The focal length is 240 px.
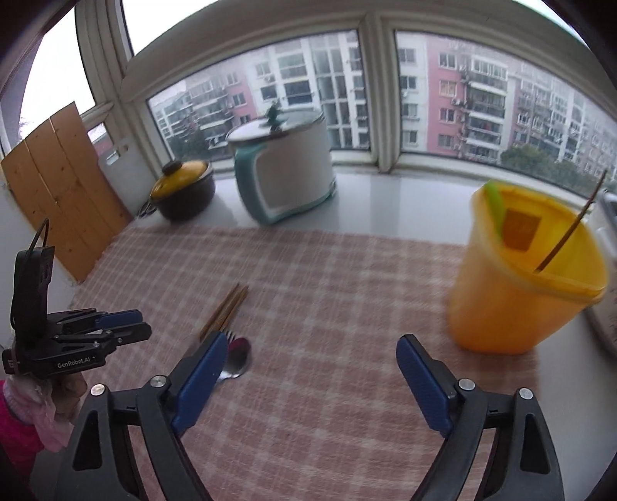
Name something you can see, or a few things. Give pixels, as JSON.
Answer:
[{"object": "yellow plastic tub", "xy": [521, 285]}]

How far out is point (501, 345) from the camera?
16.8 cm

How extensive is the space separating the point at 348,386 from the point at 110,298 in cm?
47.6

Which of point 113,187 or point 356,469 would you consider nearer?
point 356,469

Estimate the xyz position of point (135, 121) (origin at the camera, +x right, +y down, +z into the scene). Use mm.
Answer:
(-535, -448, 470)

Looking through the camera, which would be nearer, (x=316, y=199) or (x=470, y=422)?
(x=470, y=422)

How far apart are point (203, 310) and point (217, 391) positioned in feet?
0.387

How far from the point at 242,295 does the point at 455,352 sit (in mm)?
265

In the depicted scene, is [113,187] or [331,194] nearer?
[331,194]

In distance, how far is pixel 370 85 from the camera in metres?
0.334

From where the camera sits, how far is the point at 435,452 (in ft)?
0.480

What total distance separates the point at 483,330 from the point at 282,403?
204mm

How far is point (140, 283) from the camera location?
14.42 inches

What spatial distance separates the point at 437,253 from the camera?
29.4cm

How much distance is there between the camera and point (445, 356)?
20.7 cm

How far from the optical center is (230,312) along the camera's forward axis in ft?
0.945

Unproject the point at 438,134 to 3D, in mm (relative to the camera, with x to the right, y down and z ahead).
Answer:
(275, -287, 397)

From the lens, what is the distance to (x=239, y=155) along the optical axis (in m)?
0.292
